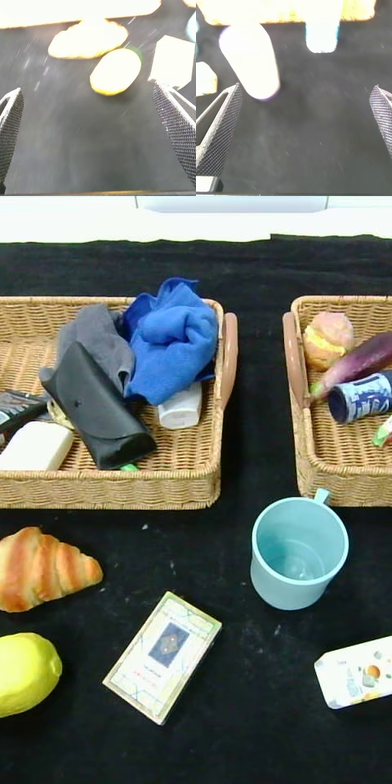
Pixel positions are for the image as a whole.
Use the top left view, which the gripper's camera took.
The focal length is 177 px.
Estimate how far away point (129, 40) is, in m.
0.39
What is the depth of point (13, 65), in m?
0.35
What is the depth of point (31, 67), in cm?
34.6
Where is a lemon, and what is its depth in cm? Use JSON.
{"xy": [116, 71], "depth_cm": 28.5}
